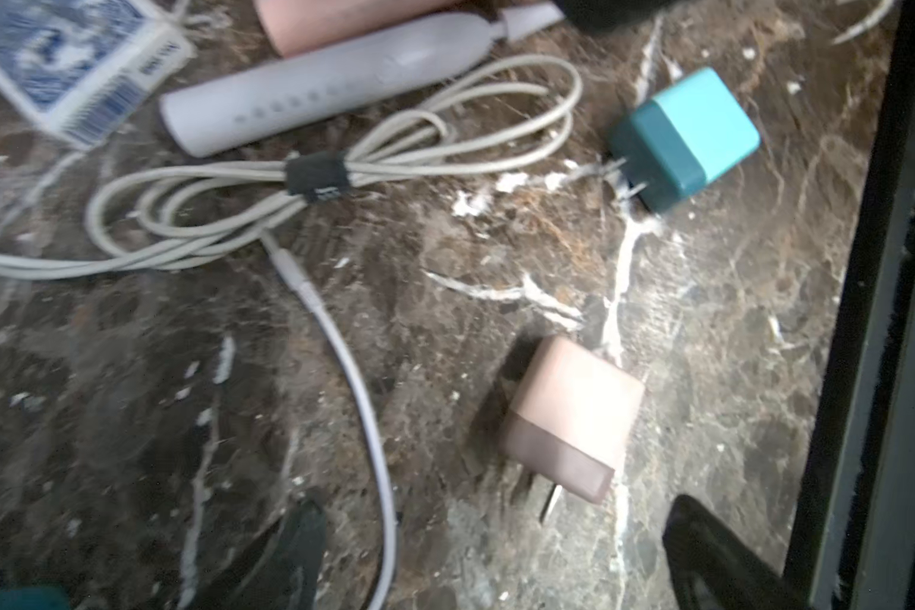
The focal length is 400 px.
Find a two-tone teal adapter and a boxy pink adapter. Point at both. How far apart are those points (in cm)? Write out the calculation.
Two-tone teal adapter: at (686, 135), depth ≈ 16.1 cm
Boxy pink adapter: at (570, 416), depth ≈ 14.4 cm
Gap in the image plane ≈ 11.2 cm
Depth gap = 16.1 - 14.4 = 1.7 cm
Distance = sqrt(gap in the image plane^2 + depth gap^2) = sqrt(11.2^2 + 1.7^2) = 11.3 cm
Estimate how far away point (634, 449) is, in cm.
16.9
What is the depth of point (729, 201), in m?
0.19
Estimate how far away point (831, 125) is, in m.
0.20
